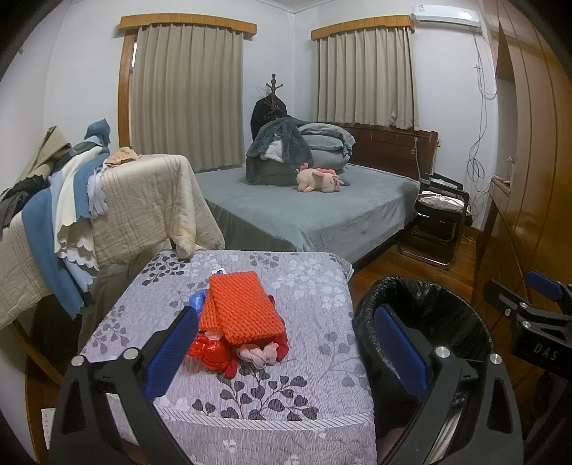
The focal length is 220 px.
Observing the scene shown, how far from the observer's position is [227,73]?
209.5cm

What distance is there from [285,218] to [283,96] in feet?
9.119

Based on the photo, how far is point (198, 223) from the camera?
731 millimetres

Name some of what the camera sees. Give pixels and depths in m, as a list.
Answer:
- bed [304,215]: 1.007 m
- orange foam netting [240,308]: 0.343 m
- bin [422,308]: 0.457 m

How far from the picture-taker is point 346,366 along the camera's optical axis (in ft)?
1.051

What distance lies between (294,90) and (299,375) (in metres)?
3.686

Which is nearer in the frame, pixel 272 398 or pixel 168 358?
pixel 168 358

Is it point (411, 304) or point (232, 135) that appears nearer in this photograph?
point (411, 304)

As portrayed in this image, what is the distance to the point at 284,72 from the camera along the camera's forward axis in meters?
2.610

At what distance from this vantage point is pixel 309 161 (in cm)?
150.7

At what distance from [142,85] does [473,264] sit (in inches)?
146.85

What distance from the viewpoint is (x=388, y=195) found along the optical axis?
4.830 ft

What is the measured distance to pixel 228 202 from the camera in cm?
125.5

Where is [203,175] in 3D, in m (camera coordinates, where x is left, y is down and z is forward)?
(0.803, -0.671, 1.977)

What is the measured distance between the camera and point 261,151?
1.490 metres

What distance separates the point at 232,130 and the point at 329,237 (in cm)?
230.0

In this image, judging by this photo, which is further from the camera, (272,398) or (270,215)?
(270,215)

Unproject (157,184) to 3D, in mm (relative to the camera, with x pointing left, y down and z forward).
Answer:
(384, -176, 558)
